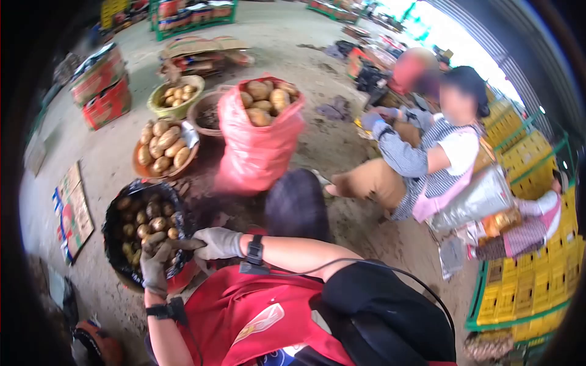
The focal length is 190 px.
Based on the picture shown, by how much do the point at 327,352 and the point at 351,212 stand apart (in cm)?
94.7

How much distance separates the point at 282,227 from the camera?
0.51 m

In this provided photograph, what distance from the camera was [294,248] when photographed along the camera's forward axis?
1.283 feet

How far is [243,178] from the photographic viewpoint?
765 millimetres

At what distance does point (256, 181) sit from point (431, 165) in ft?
2.16

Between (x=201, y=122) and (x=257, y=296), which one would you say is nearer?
(x=257, y=296)

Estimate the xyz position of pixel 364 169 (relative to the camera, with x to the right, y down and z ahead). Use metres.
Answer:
(0.211, -0.084, 0.647)

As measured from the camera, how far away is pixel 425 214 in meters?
0.80

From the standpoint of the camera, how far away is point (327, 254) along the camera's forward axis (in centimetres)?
37.4

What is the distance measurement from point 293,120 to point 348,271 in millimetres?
477

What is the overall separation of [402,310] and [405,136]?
103.9 centimetres

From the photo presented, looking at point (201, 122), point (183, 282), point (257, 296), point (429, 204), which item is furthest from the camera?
point (201, 122)

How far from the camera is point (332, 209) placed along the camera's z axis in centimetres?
102.6

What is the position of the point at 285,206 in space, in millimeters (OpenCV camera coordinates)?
(-54, 36, 500)

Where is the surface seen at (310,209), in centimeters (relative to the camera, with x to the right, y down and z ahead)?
(1.3, 4.3, 50.4)

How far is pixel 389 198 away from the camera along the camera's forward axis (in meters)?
0.71

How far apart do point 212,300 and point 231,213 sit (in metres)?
0.49

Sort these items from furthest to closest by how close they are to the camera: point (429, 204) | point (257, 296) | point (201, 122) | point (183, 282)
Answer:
point (201, 122), point (429, 204), point (183, 282), point (257, 296)

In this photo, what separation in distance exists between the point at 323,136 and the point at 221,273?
1.05 m

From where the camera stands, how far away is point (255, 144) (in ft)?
1.91

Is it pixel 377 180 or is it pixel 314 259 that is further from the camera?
pixel 377 180

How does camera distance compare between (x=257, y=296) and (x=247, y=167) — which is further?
(x=247, y=167)

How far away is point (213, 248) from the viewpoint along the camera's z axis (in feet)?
1.25
